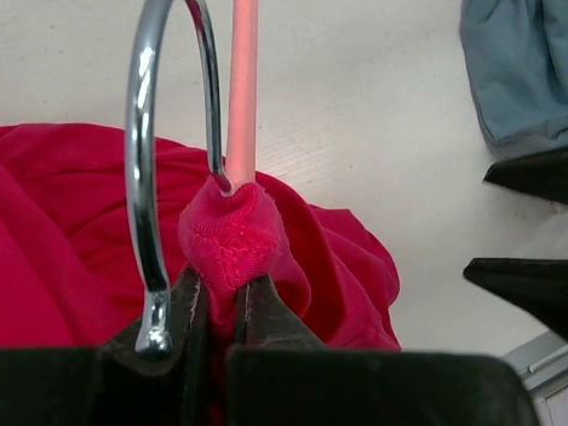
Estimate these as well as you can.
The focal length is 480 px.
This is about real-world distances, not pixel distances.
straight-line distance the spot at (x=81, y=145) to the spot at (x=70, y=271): 9.4 cm.
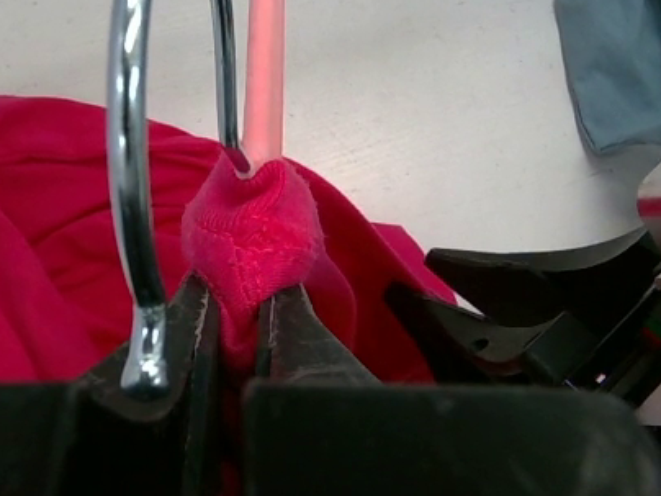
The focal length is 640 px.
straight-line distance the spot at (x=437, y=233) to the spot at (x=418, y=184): 3.4 cm.
